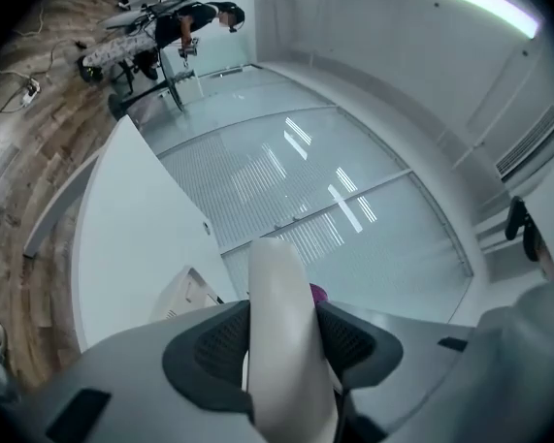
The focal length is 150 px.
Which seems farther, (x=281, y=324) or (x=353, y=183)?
(x=353, y=183)

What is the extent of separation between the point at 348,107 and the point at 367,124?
0.423m

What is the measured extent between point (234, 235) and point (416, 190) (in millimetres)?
1476

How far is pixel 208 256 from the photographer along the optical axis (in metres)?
0.507

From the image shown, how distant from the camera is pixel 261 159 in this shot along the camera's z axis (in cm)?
101.3

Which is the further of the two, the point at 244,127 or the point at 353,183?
the point at 244,127

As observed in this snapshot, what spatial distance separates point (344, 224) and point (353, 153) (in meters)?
0.699

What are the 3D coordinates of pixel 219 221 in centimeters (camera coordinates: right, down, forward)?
(-31.8, -0.2, 79.3)

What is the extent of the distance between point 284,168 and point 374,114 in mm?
1627

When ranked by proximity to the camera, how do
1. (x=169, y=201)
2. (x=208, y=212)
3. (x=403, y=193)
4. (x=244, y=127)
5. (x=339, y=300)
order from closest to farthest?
(x=169, y=201) < (x=339, y=300) < (x=208, y=212) < (x=403, y=193) < (x=244, y=127)

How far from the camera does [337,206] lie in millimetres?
836

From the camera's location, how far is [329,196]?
872 millimetres

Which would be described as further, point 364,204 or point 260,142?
point 260,142

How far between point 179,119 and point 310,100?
5.432 feet

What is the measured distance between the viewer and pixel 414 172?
3.270 feet

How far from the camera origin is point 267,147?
107.7cm

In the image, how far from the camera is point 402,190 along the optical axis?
936 mm

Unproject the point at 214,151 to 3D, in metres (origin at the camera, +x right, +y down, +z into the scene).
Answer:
(-0.494, -0.556, 1.072)

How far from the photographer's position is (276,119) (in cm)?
128.5

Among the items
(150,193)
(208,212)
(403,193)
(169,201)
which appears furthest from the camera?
(403,193)

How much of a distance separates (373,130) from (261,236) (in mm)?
1586

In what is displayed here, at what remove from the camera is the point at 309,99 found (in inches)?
62.41

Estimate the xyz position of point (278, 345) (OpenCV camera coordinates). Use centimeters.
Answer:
(0.0, 7.4, 7.1)
